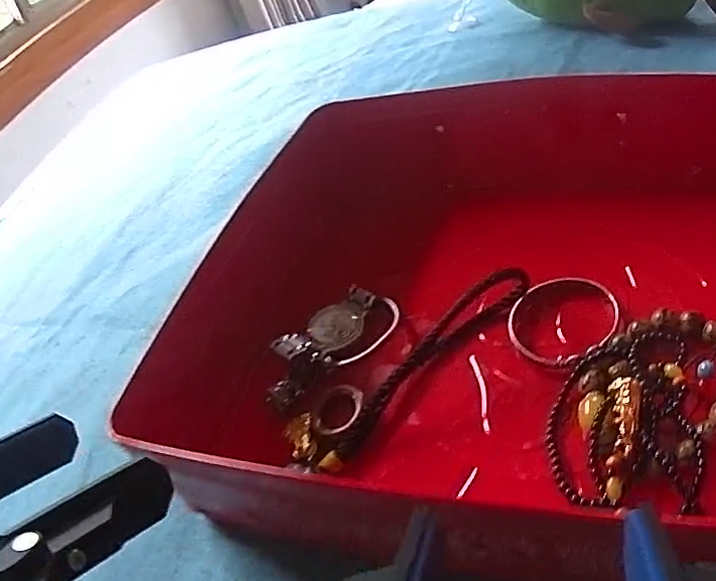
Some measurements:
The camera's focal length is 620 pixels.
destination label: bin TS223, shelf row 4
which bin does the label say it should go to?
it should go to bin TS223.

Okay, pixel x=566, y=1 versus pixel x=229, y=416: which one's closer to the camera?
pixel x=229, y=416

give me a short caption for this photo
jewelry in a red tray

How far back from the lens is the red tray near x=210, y=372 (centimeters)? A rough figure will do. Number only.
29

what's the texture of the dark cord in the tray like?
braided, like rope

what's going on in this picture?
a red plastic tray holding a watch, bracelets and beaded jewelry sits on a light blue cloth, with dark gripper parts showing at the bottom edge.

